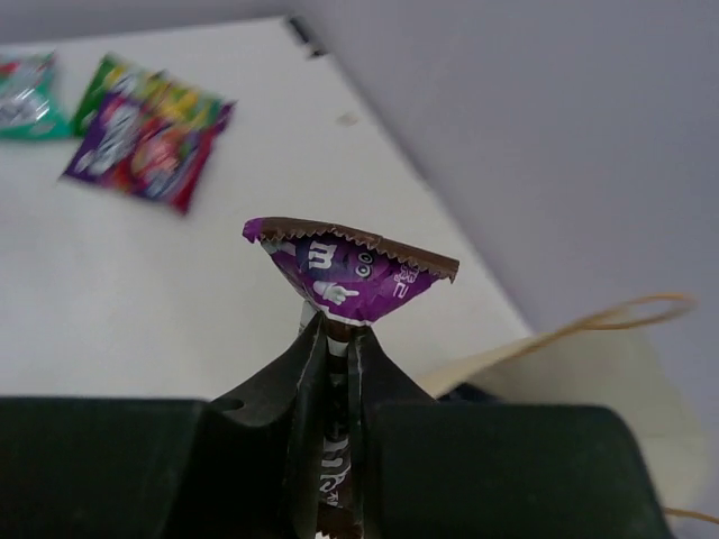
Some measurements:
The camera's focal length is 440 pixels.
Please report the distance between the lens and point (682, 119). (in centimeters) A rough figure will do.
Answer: 42
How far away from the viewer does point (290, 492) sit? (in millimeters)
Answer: 78
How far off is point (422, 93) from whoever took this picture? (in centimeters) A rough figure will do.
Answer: 68
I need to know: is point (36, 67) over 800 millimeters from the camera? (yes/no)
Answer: No.
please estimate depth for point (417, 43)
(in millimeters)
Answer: 648
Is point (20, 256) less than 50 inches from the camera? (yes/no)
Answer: Yes.
